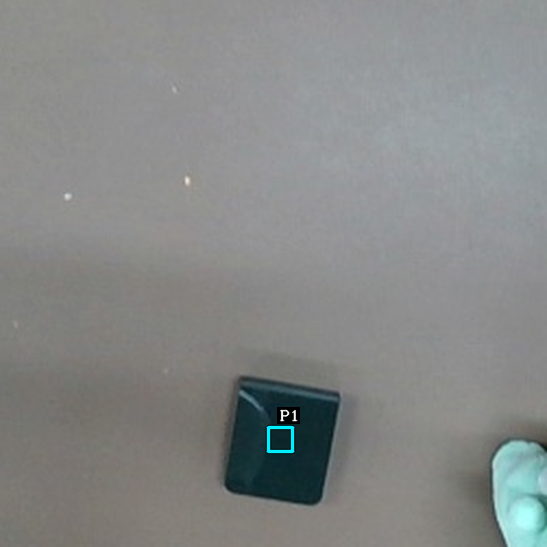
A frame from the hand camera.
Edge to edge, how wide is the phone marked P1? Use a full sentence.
From the image, the width of the phone marked P1 is estimated at 7.1 cm.
